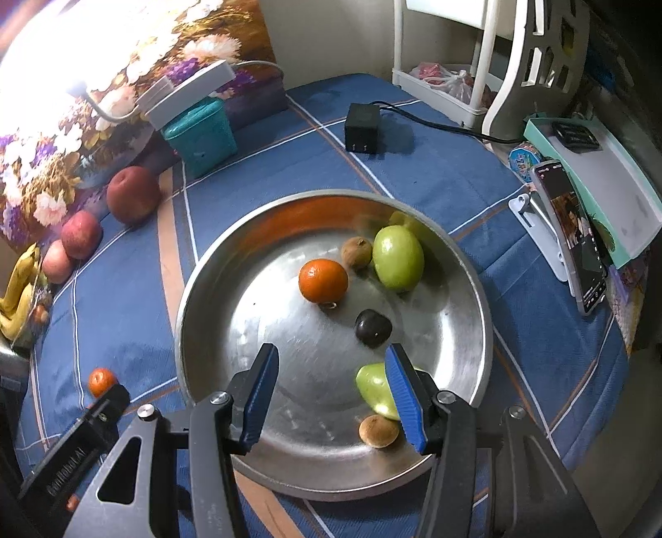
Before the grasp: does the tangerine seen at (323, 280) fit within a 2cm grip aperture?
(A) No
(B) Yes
A
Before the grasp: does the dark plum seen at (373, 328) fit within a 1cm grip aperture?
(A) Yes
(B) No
B
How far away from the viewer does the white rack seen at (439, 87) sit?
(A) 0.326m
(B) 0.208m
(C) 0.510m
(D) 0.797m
A
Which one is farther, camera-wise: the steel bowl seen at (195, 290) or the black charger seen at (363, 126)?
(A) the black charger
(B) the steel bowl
A
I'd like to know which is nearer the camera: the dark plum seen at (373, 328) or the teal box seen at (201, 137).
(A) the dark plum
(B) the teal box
A
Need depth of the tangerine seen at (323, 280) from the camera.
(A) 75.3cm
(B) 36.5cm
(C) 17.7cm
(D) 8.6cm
C
